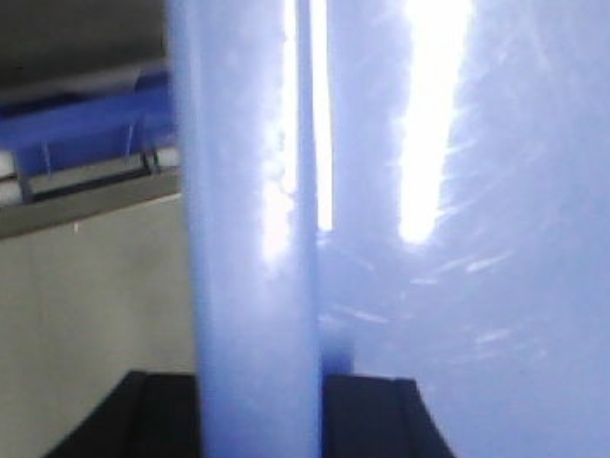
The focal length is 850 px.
Question: The surface at (322, 45) — depth? A rough figure will do.
Answer: 136 mm.

Question: I'd like the distance from the camera to the surface at (228, 244). A rough figure will do.
Answer: 94 mm.

Question: What's the depth of the surface at (521, 400) in this frame? A rough figure will do.
Answer: 176 mm.

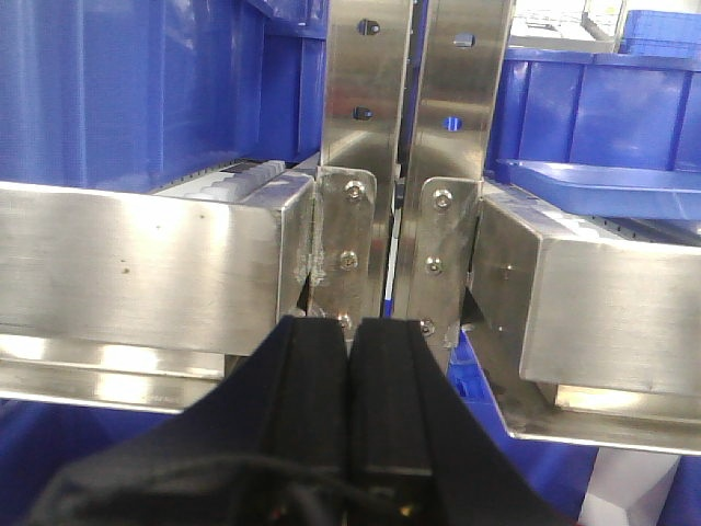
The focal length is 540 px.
Question: The surface at (45, 324) — depth? A rough figure will do.
Answer: 237 mm.

Question: I'd like the distance from the camera to the surface at (435, 272). A rough figure will do.
Answer: 363 mm.

Question: What's the depth of the surface at (622, 352) in this frame? A rough figure will do.
Answer: 243 mm.

